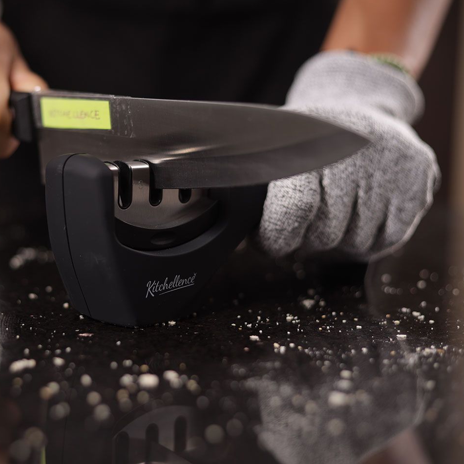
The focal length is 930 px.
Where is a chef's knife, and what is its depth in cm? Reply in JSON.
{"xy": [182, 137], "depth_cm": 48.3}
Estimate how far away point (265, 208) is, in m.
0.523
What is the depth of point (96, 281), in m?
0.482
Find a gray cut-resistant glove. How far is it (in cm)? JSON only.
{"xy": [361, 180], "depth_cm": 53.0}
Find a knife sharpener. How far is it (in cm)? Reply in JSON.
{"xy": [139, 237], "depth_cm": 48.1}
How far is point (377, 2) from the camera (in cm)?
72.9
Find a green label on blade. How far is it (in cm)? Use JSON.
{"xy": [75, 113], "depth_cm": 54.6}
